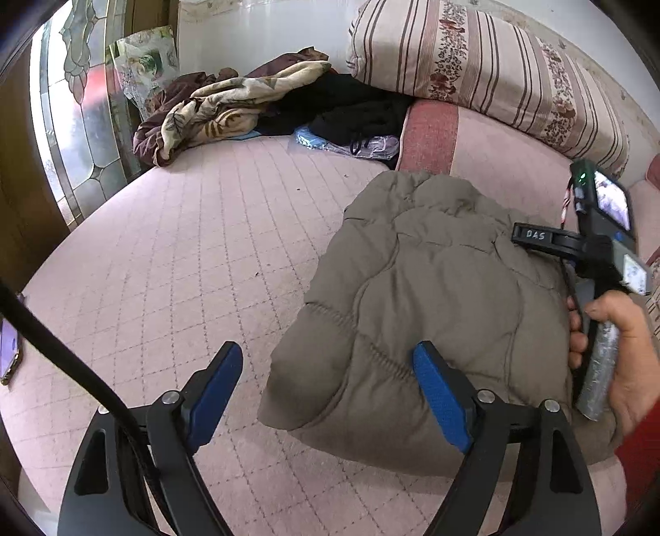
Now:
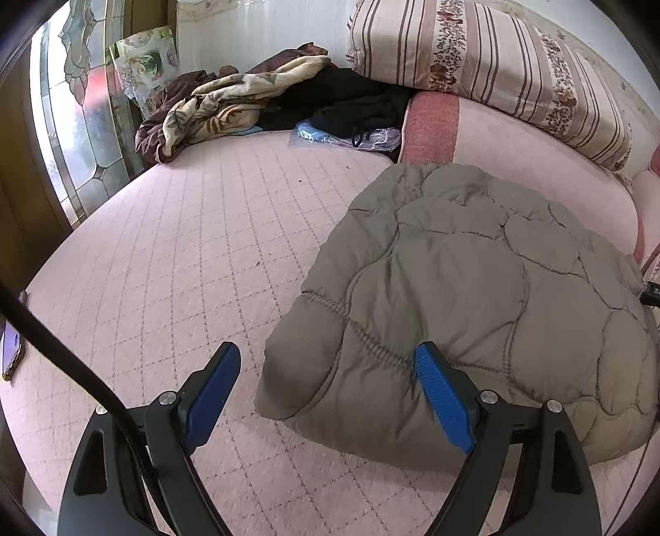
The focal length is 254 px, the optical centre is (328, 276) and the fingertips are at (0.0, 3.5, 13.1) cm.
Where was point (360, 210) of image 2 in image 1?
[357, 219]
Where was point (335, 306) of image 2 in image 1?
[342, 319]
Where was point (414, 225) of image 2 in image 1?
[413, 236]
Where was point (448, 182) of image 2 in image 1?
[438, 193]
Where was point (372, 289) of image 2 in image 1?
[380, 302]
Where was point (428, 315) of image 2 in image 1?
[433, 328]
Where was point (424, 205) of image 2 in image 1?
[418, 216]
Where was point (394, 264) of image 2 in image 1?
[399, 276]
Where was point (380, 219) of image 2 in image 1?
[378, 229]
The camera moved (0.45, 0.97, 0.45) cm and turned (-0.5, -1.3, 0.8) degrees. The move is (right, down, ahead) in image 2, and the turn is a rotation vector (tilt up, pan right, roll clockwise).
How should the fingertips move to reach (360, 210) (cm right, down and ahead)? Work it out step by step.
Match in image 1: (357, 219)
Lens distortion: small
Corrected for the turn = (357, 219) rotated by (0.5, 1.3, -0.8) degrees = (362, 216)
Shift in y = 216 - 210 = 6 px, too small to triangulate
Estimated depth ≈ 20.3 cm
Right of the camera = (x - centre x) · depth / focal length = (360 - 328) · 20.3 / 254 = 2.6 cm
Down from the camera = (y - centre y) · depth / focal length = (210 - 276) · 20.3 / 254 = -5.3 cm
From the fingertips = (right, down, depth) - fingertips = (2.6, -5.3, 20.3) - (0.0, 3.5, 13.1) = (2.6, -8.8, 7.2) cm
Is that point where the fingertips would close? no
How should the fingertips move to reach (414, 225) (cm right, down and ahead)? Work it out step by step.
Match in image 1: (413, 236)
Lens distortion: small
Corrected for the turn = (413, 236) rotated by (0.5, 1.3, -0.8) degrees = (419, 232)
Shift in y = 232 - 225 = 7 px, too small to triangulate
Estimated depth ≈ 18.9 cm
Right of the camera ≈ 6.8 cm
Down from the camera ≈ -4.0 cm
From the fingertips = (right, down, depth) - fingertips = (6.8, -4.0, 18.9) - (0.0, 3.5, 13.1) = (6.8, -7.5, 5.8) cm
Is that point where the fingertips would close? no
